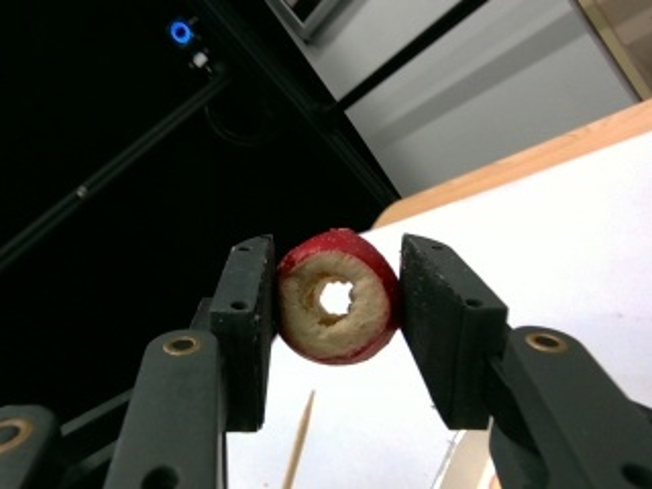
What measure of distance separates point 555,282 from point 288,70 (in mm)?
1289

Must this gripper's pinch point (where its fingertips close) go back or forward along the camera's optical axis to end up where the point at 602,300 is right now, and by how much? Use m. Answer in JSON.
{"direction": "forward", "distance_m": 0.135}

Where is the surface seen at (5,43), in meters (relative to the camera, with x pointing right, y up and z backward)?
(-0.805, 0.504, -1.056)

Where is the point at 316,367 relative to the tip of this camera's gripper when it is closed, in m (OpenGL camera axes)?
(-0.012, -0.110, -0.306)

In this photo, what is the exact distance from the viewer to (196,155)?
130.4 centimetres

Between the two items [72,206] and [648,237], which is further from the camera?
[72,206]

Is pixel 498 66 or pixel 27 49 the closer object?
pixel 27 49

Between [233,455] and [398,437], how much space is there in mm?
194

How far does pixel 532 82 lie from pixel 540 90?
0.109ft

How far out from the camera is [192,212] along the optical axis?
127.3cm

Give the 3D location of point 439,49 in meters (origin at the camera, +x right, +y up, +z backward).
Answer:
(0.347, 0.603, -1.387)

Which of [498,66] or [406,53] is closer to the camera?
[406,53]

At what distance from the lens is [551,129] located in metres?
1.350

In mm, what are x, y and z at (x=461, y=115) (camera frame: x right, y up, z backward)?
(440, 423, -1470)

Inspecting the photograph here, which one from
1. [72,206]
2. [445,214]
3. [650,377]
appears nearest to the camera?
[650,377]

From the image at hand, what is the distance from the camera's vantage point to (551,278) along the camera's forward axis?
288 mm

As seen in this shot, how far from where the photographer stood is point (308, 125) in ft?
4.596

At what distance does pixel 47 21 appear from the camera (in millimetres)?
1120

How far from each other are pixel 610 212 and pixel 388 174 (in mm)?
1492

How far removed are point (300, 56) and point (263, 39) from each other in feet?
0.452

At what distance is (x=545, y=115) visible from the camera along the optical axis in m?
1.336

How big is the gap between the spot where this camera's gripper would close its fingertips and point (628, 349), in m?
0.179

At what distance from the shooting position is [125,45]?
48.84 inches

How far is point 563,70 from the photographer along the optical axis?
124.5 centimetres

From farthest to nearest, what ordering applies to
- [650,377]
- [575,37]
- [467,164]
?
[467,164], [575,37], [650,377]

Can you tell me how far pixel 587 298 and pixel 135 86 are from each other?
129.6cm

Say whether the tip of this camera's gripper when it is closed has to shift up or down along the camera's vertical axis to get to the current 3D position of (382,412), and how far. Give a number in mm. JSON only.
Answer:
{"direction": "down", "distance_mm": 108}
